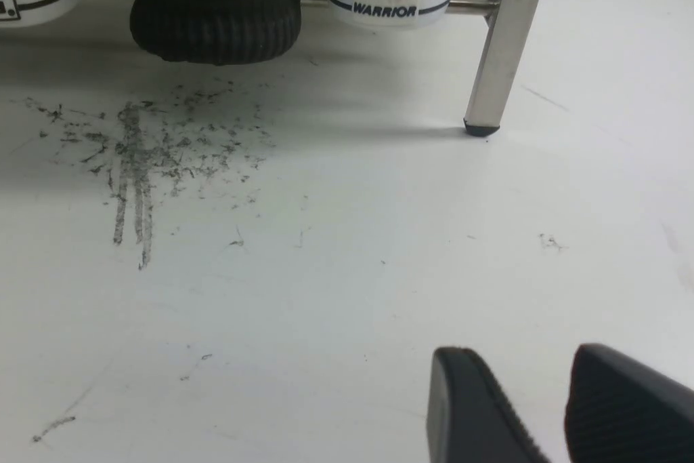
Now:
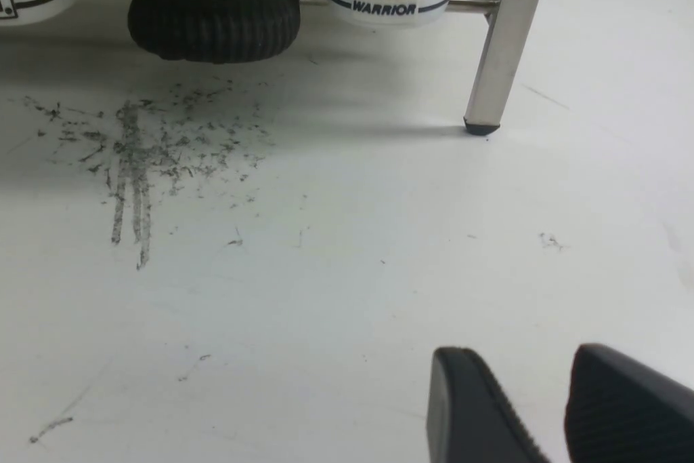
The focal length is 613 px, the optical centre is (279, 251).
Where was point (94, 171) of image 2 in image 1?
[96, 172]
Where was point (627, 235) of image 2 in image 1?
[626, 236]
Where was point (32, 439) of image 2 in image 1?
[34, 438]
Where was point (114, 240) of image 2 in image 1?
[116, 240]
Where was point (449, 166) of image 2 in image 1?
[449, 167]
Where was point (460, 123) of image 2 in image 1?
[460, 125]
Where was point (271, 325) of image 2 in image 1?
[273, 324]
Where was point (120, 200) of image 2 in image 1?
[121, 201]
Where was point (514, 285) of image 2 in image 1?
[513, 285]
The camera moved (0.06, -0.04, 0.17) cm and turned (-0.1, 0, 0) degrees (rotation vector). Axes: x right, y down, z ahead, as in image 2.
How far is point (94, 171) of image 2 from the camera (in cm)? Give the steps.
In image 1: (96, 172)
Lens distortion: small
Without the rotation = (96, 172) rotated by (0.1, 0, 0) degrees = (96, 171)
Parallax in x = 96 - 94 = 2 px, too small to triangulate
Estimated depth ≈ 35.3 cm
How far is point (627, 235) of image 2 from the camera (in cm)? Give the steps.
In image 1: (626, 236)
Lens distortion: small
Without the rotation = (626, 236) rotated by (0.1, 0, 0) degrees = (626, 235)
Parallax in x = 626 - 627 = -1 px, too small to triangulate
Estimated depth ≈ 32.8 cm
